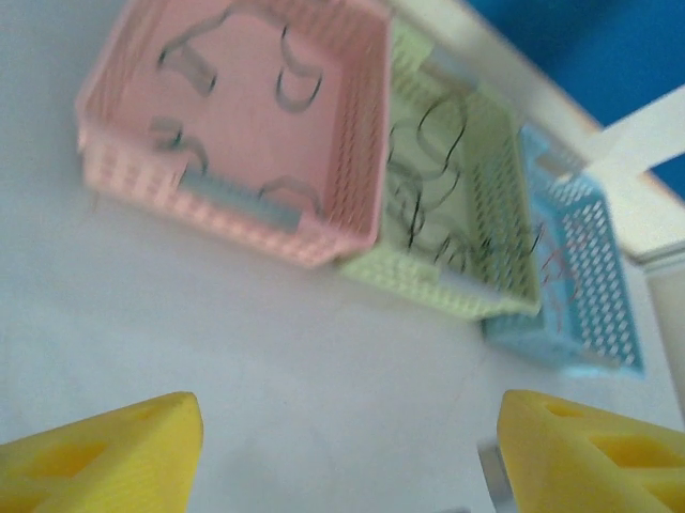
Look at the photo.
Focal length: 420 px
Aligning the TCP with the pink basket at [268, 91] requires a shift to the left.
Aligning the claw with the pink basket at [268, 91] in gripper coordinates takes 0.079 m to the left and 0.039 m up.
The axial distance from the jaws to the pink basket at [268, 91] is 0.379 m.
